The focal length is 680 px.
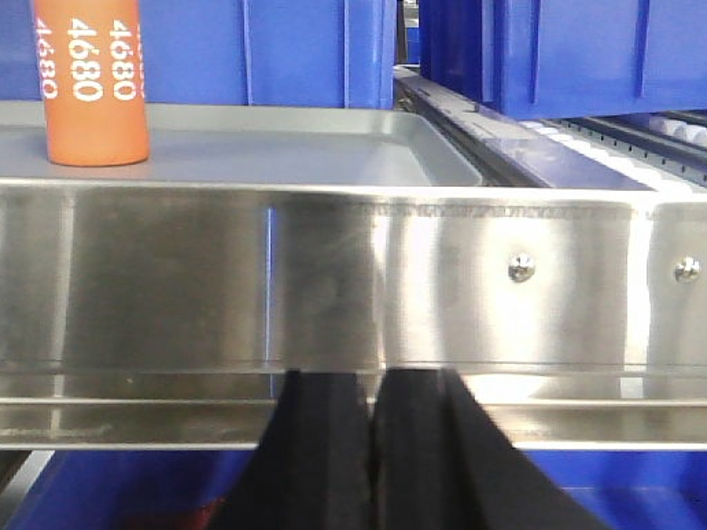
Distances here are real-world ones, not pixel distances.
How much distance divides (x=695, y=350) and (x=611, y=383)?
0.105 ft

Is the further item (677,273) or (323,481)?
(677,273)

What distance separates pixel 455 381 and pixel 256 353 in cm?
13.4

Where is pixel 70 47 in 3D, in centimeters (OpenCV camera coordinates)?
(-12.6, -9.7, 30.2)

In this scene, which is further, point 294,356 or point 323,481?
point 294,356

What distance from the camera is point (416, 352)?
0.791ft

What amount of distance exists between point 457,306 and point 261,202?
77 millimetres

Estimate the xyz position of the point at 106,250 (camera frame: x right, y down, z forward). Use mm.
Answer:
(-80, -5, 224)

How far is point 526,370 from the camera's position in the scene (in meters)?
0.244

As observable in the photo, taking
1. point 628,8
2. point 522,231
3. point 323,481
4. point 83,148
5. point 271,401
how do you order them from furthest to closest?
point 628,8 > point 83,148 > point 271,401 > point 522,231 > point 323,481

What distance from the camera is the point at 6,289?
0.755ft

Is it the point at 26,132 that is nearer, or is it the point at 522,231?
the point at 522,231

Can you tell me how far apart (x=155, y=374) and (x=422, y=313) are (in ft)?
0.310

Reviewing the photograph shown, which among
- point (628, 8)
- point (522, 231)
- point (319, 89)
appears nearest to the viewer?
point (522, 231)

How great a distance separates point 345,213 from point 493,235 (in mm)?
50

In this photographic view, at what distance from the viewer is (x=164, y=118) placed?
17.69 inches

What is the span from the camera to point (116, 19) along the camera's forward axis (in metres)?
0.306

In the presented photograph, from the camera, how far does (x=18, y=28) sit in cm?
44.4

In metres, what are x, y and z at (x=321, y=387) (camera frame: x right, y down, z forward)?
(-0.005, 0.020, 0.113)

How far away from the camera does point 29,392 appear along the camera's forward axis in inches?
9.47

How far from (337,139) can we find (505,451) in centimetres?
35.6

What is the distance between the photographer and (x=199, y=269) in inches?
8.95

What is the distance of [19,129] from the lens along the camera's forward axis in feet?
1.405
